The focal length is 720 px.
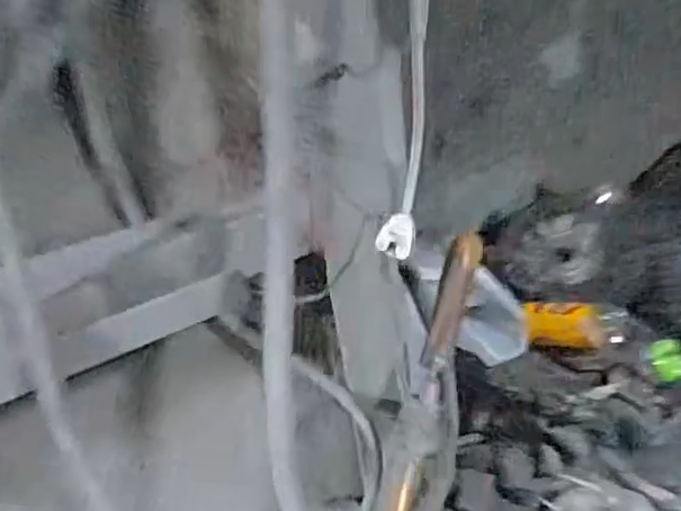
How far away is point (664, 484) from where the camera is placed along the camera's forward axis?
781 mm

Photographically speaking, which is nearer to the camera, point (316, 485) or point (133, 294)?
point (133, 294)

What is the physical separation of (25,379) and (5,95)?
132 mm

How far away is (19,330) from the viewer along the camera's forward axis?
35.2cm

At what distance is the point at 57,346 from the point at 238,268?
98 millimetres

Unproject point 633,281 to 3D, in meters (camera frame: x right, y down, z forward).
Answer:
(0.379, 0.035, 0.900)

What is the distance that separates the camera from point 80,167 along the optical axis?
38.6cm

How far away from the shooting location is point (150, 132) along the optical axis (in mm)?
405

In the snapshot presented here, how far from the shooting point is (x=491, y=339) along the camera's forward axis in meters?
0.777

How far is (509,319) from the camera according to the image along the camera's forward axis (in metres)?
0.799

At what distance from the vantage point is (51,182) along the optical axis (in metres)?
0.371

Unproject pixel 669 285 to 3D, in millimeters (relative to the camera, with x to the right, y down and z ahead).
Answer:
(425, 39, 895)

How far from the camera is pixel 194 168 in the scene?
1.391 feet

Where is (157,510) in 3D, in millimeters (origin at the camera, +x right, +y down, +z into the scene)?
(-131, 185, 524)

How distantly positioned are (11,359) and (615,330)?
688 millimetres

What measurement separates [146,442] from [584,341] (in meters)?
0.535

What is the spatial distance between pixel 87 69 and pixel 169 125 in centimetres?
5.2

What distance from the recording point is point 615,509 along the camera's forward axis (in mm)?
769

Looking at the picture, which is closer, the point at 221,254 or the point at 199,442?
the point at 221,254

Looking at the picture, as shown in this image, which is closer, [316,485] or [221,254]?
[221,254]

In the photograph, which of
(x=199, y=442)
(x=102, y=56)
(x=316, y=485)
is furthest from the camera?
(x=316, y=485)

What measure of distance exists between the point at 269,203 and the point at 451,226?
2.156 ft

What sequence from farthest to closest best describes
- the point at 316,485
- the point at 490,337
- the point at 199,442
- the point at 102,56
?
the point at 490,337 → the point at 316,485 → the point at 199,442 → the point at 102,56
